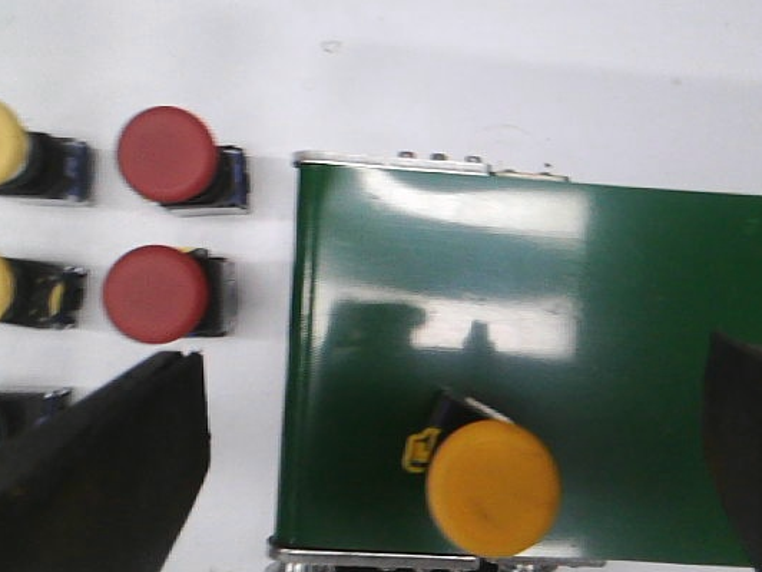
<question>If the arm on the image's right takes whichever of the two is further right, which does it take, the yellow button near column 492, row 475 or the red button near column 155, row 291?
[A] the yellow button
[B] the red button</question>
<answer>[A]</answer>
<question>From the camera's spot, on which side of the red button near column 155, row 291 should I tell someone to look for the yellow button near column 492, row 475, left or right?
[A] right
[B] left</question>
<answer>[A]</answer>
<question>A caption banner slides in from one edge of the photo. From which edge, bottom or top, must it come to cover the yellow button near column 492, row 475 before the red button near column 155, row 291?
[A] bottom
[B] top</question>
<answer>[A]</answer>
